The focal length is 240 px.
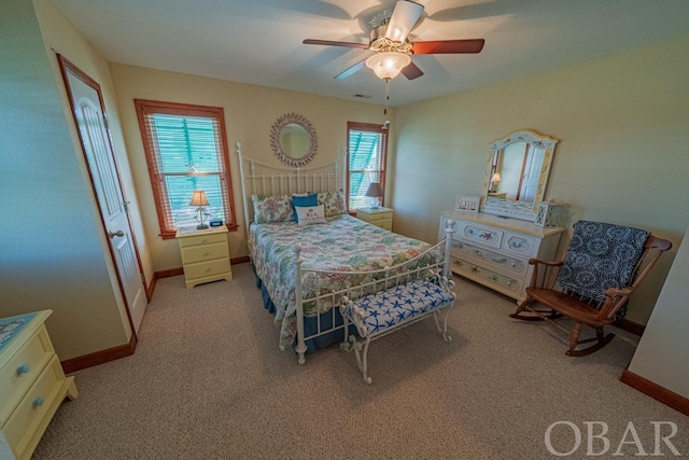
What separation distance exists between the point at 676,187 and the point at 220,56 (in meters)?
4.24

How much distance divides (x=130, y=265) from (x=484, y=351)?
3.32 meters

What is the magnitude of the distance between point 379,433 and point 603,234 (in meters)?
2.57

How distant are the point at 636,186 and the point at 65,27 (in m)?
4.75

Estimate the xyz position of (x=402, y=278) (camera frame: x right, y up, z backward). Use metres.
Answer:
(0.54, -0.45, -2.29)

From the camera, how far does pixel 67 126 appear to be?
1531mm

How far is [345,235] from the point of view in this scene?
2949 mm

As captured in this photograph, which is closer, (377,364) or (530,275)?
(377,364)

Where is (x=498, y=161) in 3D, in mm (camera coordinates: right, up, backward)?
(2000, 892, -3162)

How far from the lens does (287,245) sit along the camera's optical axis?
8.25ft

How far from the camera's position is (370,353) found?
2.04 m

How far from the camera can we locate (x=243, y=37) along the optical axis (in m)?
2.03

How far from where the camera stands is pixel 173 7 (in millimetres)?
1646

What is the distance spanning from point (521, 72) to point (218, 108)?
142 inches

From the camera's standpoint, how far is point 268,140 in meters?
3.55

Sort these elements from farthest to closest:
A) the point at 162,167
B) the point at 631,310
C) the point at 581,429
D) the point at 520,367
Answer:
1. the point at 162,167
2. the point at 631,310
3. the point at 520,367
4. the point at 581,429

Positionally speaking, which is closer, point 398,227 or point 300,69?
point 300,69

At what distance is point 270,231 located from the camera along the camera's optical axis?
3.04 metres

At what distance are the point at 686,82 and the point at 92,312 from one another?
4897mm

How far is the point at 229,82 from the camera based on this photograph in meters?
3.15

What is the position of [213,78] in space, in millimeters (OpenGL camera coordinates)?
(-1634, 1896, -3051)

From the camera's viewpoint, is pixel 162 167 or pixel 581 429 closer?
pixel 581 429

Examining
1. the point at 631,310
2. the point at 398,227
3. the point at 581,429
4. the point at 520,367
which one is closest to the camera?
the point at 581,429
